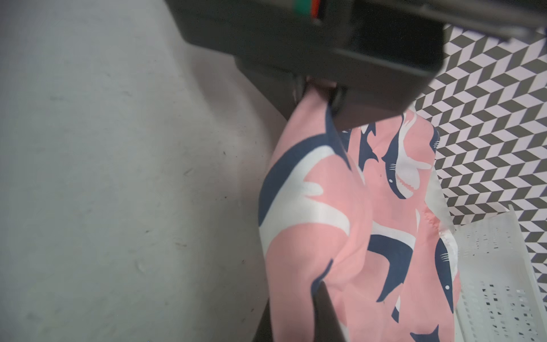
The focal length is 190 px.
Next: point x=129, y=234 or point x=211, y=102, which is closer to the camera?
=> Point x=129, y=234.
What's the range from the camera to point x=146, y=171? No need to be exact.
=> 8cm.
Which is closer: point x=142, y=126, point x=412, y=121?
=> Point x=142, y=126.
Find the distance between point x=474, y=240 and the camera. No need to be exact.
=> 35cm.
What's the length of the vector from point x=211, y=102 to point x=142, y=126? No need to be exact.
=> 4cm.
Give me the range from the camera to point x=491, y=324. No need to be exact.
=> 28cm.
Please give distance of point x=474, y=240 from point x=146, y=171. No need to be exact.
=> 50cm.
